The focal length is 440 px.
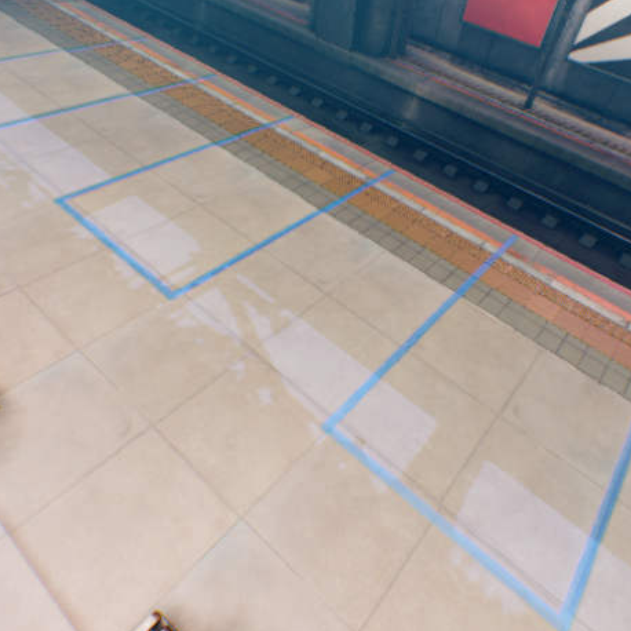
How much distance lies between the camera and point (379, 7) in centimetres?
1290

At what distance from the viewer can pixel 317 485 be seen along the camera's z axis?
4.88 m

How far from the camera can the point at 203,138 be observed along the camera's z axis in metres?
9.58

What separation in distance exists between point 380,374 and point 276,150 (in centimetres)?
592

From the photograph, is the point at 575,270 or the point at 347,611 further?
the point at 575,270

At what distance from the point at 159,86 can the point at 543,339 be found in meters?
10.5

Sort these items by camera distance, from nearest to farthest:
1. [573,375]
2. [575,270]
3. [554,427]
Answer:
[554,427]
[573,375]
[575,270]

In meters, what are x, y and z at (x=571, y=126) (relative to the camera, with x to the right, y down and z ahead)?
(7.35, -5.44, 11.86)

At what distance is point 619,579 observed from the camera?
4367 millimetres

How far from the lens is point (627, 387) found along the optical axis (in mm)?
5998

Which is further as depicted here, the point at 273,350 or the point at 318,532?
the point at 273,350

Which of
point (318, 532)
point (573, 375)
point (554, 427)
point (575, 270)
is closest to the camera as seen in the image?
point (318, 532)

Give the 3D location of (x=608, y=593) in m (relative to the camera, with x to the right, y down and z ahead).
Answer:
(2.99, 2.83, 4.28)

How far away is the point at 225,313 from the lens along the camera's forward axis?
6.42 meters

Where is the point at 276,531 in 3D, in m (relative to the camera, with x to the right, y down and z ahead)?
(-0.37, 2.18, 4.57)

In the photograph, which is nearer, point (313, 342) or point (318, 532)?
point (318, 532)

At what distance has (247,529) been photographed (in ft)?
15.0

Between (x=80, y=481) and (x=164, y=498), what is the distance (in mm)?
877

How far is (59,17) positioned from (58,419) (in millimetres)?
13583

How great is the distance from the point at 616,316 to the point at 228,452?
6.48 m

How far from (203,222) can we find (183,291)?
5.37 feet

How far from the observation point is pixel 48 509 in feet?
15.2

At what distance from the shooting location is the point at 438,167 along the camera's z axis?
39.7 feet
